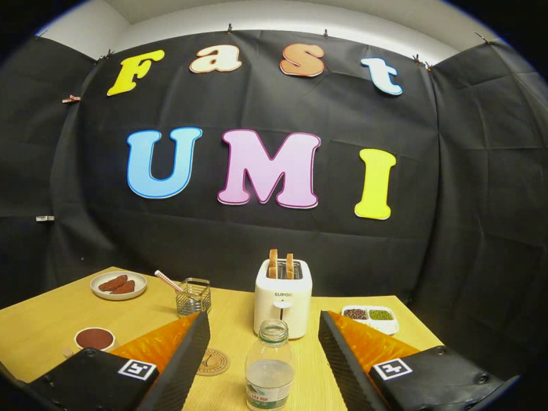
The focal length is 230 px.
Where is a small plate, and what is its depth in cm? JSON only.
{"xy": [100, 279], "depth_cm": 61.9}
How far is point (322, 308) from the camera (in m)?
0.587
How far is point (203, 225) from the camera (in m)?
0.781
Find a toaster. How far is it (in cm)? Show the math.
Position in the image: (281, 293)
Endpoints: (254, 296), (310, 300)
Size in pixels = √((310 − 254)² + (300 − 296)²) = 56 px
Real size ≈ 11.1 cm
Depth = focal length × real size / size in pixels = 230 × 11.1 / 56 = 45.6 cm
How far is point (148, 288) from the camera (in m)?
0.680
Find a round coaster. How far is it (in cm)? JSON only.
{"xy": [214, 365], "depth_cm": 32.3}
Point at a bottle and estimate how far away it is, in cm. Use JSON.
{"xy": [269, 358], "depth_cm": 19.0}
